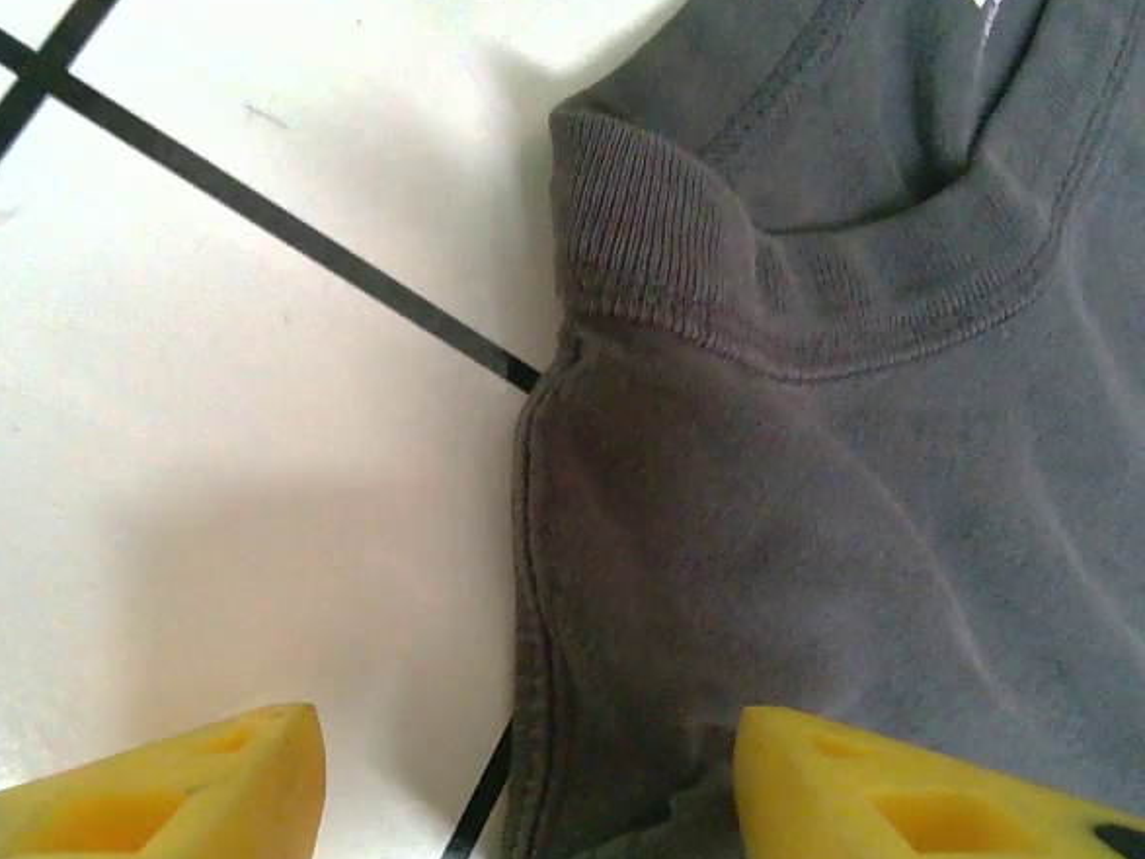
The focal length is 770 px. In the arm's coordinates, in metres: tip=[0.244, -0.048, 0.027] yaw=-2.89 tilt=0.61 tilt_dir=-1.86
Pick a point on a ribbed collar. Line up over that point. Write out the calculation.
Ribbed collar: at (872, 262)
Where the gripper would land: (480, 702)
Gap right in the image: about 0.071 m
Gap up in the image: about 0.073 m
Image right, in the arm's axes = (cos(yaw), sin(yaw)) = (cos(-2.89), sin(-2.89)) = (-0.969, -0.249)
Image up, in the arm's axes = (-sin(yaw), cos(yaw)) = (0.249, -0.969)
Move = gap right * image right + gap up * image up = 0.071 * (-0.969, -0.249) + 0.073 * (0.249, -0.969) = (-0.051, -0.088) m
Target = tip + move = (0.244, -0.048) + (-0.051, -0.088) = (0.193, -0.136) m
Distance to move = sqrt((-0.051)^2 + (-0.088)^2) = 0.102 m
Lined up before the move (within 0.02 m)? 0.102 >= 0.02, so no
